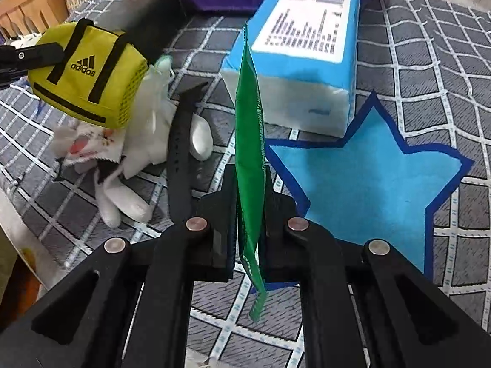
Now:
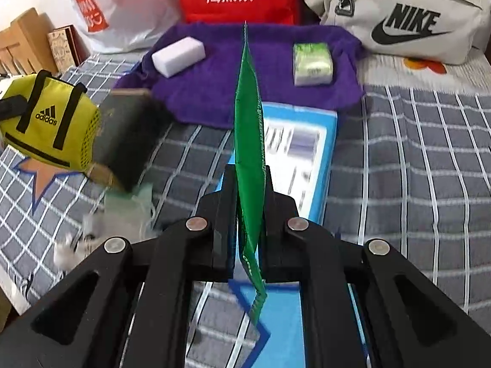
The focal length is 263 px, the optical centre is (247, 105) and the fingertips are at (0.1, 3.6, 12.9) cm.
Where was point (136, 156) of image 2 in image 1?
[156, 37]
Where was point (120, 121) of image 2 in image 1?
[141, 6]
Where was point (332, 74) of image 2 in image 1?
out of view
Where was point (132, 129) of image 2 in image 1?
[154, 14]
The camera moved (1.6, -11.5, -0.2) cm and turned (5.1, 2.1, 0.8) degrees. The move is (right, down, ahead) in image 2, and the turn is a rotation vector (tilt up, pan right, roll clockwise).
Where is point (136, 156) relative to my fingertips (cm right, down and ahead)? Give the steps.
Match in image 1: (156, 37)
Lens distortion: too large to triangulate
Estimated depth ≈ 29.3 cm
Right of the camera ≈ -13.3 cm
Down from the camera ≈ 6.1 cm
From the fingertips = (right, down, depth) - fingertips = (-13.3, 6.1, 29.3) - (0.1, 3.6, 12.9) = (-13.4, 2.5, 16.4) cm
Between the fingers? no
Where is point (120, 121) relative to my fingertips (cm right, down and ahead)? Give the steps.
Match in image 1: (141, 6)
Lens distortion: too large to triangulate
Estimated depth ≈ 28.2 cm
Right of the camera ≈ -14.8 cm
Down from the camera ≈ 1.9 cm
From the fingertips = (right, down, depth) - fingertips = (-14.8, 1.9, 28.2) - (0.1, 3.6, 12.9) = (-14.9, -1.7, 15.3) cm
Between the fingers? no
